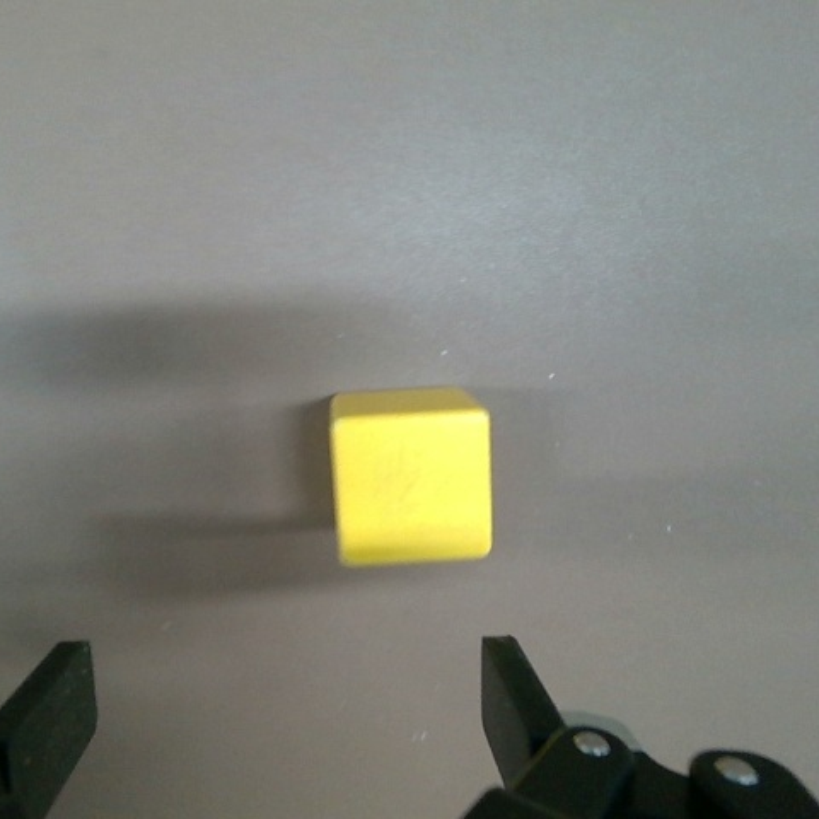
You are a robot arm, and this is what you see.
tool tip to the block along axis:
5.3 cm.
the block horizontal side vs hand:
Right.
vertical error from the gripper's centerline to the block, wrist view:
3.4 cm up.
